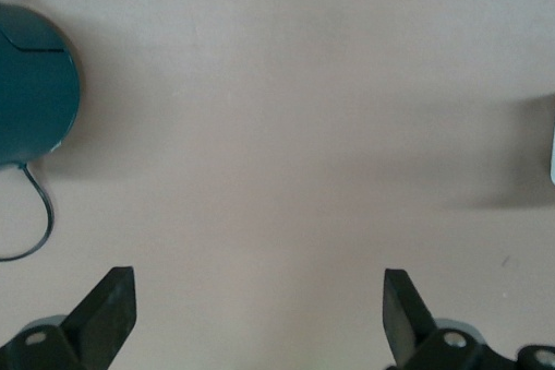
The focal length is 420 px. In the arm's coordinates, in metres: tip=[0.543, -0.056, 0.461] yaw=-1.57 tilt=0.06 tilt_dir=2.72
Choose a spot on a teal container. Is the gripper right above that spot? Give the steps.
Teal container: at (4, 69)
Going straight down, the gripper lands at: (286, 135)
Gap right in the picture ≈ -0.300 m
Gap up in the picture ≈ 0.099 m
Picture right, in the arm's axes = (cos(yaw), sin(yaw)) = (cos(-1.57), sin(-1.57)) = (0.001, -1.000)
Picture up, in the arm's axes = (-sin(yaw), cos(yaw)) = (1.000, 0.001)
Move = gap right · picture right + gap up · picture up = -0.300 · (0.001, -1.000) + 0.099 · (1.000, 0.001) = (0.099, 0.300) m
New position = tip + move = (0.543, -0.056) + (0.099, 0.300) = (0.642, 0.244) m
Length of the move = √(0.099² + 0.300²) = 0.316 m
Lined up (within 0.02 m)? 0.316 ≥ 0.02, so no
